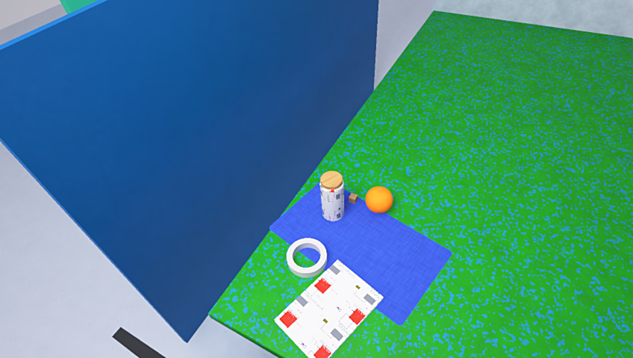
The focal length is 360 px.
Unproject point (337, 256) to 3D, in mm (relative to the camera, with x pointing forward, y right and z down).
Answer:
(981, 55, 210)

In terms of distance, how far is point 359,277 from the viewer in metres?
0.92

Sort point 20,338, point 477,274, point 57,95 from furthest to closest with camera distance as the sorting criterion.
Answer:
1. point 20,338
2. point 477,274
3. point 57,95

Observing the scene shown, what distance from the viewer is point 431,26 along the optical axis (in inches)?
73.50

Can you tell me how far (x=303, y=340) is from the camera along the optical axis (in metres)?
0.83

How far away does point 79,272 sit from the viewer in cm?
172.2

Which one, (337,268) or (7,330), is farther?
(7,330)

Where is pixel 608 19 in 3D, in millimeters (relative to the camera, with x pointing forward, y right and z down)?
(1657, 1329, -725)

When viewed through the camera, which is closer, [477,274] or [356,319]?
[356,319]

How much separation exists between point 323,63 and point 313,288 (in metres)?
1.18

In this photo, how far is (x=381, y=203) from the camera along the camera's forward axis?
1.02 meters

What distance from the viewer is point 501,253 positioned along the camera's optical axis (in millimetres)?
955

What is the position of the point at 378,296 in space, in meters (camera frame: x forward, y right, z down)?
(0.886, 0.150, 0.286)

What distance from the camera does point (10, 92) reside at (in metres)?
0.67

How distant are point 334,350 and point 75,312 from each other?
1.35 meters

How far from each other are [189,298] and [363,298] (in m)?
0.79

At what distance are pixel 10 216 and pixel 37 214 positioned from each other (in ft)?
0.50

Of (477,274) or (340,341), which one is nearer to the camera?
(340,341)

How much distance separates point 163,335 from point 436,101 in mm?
1452

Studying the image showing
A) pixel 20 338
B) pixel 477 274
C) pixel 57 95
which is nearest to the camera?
pixel 57 95

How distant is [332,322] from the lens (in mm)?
850

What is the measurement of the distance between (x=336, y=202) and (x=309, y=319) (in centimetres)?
30.9

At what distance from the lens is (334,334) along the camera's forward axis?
83.1 cm
